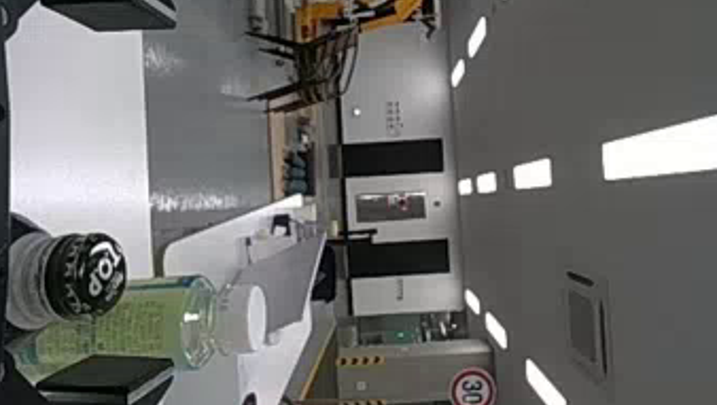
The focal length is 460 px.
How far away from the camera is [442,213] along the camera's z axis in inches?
317.87

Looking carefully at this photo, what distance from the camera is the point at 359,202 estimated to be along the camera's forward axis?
7.94m

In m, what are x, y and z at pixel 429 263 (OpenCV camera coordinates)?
(1.271, 1.089, 8.105)

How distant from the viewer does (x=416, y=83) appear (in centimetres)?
810.2

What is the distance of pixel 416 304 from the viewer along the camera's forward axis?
8.02 meters

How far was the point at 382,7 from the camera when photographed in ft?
15.75

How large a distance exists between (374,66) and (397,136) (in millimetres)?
1278

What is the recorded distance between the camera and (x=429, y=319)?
26.549 feet

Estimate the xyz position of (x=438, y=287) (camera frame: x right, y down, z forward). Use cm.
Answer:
(142.1, 150.4, 809.7)

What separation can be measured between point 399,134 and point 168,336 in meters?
7.88

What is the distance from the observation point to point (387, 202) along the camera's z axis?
7978 mm

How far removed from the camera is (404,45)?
7973mm
